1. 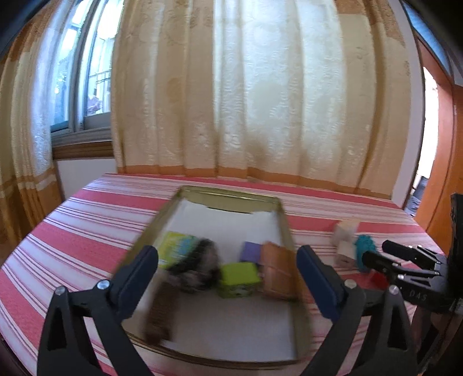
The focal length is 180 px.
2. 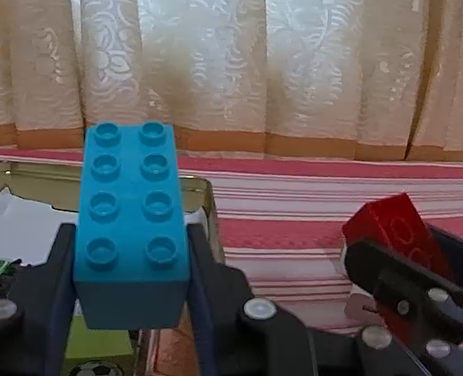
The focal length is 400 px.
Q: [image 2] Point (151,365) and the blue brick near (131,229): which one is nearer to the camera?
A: The blue brick near (131,229).
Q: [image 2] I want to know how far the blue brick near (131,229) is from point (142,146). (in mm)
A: 34 mm.
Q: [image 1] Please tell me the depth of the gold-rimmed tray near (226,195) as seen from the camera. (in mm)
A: 349 mm.
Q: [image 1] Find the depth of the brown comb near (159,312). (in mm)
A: 152 mm.
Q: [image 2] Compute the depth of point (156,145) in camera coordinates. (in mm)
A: 130 mm.
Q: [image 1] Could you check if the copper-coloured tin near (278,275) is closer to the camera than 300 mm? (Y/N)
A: Y.
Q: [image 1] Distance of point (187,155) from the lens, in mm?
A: 487 mm.
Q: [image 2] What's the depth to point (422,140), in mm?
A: 613 mm.
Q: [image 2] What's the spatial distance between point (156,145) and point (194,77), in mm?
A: 385 mm.
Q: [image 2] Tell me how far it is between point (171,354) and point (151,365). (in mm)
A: 13 mm.
